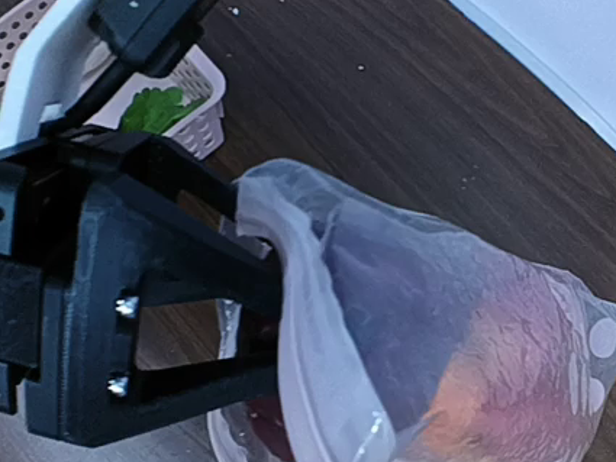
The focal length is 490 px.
The surface at x=242, y=70 lies at roughly 43 centimetres from the camera.
Going straight from the surface at x=242, y=70 to the surface at x=583, y=112 covers 35 centimetres.
In the real scene, the surface at x=187, y=105 and the surface at x=241, y=39 are separated by 9 centimetres, point to point.
In the depth comparison of the surface at x=134, y=148 and the surface at x=583, y=112, the closer one is the surface at x=134, y=148.
The distance from the camera to the surface at x=187, y=105 is 41 centimetres.
Out of the surface at x=370, y=442 and the surface at x=364, y=175, the one further from the camera is the surface at x=364, y=175.
